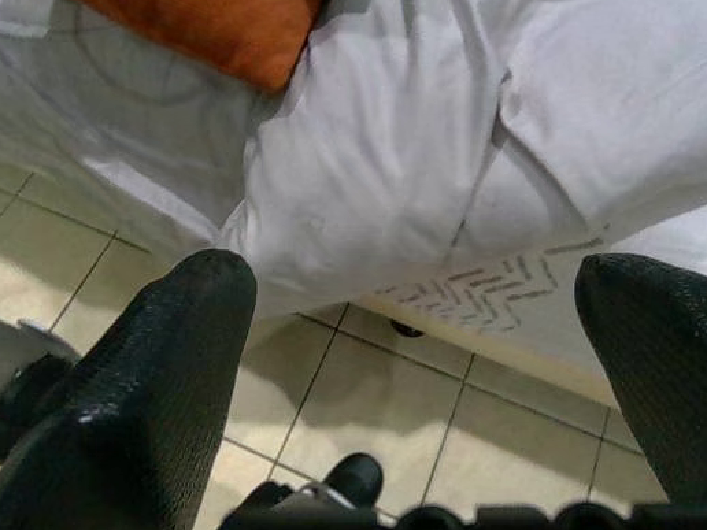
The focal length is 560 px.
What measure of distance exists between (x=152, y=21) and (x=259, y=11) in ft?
0.240

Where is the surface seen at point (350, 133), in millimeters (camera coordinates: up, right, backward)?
(80, -2, -336)

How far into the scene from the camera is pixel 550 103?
311 mm

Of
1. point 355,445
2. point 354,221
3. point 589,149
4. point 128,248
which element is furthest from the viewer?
point 128,248

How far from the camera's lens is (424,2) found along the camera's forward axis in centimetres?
32.5

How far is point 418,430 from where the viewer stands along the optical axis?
0.736m

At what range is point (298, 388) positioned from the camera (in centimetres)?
76.5

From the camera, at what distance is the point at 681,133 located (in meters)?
0.293

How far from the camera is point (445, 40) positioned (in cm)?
31.9

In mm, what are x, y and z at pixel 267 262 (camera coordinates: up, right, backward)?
(2, -59, -390)

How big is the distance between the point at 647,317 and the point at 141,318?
0.069 meters

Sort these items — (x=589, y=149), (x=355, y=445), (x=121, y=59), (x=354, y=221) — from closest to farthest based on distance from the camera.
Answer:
1. (x=589, y=149)
2. (x=354, y=221)
3. (x=121, y=59)
4. (x=355, y=445)

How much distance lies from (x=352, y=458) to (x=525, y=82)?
1.797ft

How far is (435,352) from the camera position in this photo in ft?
2.511

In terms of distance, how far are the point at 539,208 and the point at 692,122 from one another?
9.5cm

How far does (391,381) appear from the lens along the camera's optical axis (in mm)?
758

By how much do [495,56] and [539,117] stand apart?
46 millimetres

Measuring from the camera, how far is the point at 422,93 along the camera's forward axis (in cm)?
32.2

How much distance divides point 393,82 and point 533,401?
0.547 m

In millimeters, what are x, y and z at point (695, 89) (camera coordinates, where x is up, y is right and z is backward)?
(98, 192, -296)

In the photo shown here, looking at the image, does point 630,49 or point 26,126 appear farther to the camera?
point 26,126

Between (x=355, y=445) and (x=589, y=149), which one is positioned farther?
(x=355, y=445)

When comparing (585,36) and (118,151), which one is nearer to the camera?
(585,36)
